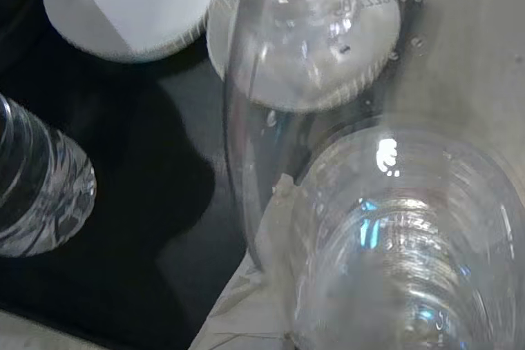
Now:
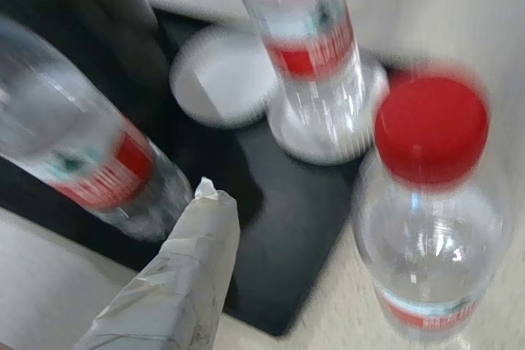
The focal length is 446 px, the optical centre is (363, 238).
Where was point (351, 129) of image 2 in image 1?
[337, 58]
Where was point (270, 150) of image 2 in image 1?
[214, 94]
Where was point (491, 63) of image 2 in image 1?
out of view
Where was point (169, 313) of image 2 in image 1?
on the gripper
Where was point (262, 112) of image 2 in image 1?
[195, 40]
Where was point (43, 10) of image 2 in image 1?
out of view
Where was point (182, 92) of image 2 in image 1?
[63, 13]
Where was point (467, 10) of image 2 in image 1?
out of view
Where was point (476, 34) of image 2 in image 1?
out of view
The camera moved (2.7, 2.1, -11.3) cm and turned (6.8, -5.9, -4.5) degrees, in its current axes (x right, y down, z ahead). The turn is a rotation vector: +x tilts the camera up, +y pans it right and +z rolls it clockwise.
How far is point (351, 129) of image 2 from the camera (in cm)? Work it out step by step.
In image 1: (337, 58)
Lens distortion: small
With the camera's turn undone = (337, 58) rotated by (-6.8, 5.9, 4.5) degrees = (395, 117)
Shift in x = 395 - 351 = 44 px
Pixels from centre = 395 - 363 = 32 px
Depth = (focal length · move right - pixels from centre · move ahead) / shift = (446 · 2.7 - 32 · (-11.3)) / 44 = (1204.2 - (-361.6)) / 44 = 1565.8 / 44 = 35.6 cm
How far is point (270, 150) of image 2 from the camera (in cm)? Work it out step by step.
In image 1: (214, 94)
Lens distortion: small
With the camera's turn undone = (214, 94) rotated by (-6.8, 5.9, 4.5) degrees = (276, 145)
Shift in x = 276 - 270 = 6 px, too small to triangulate
Depth ≈ 36.9 cm
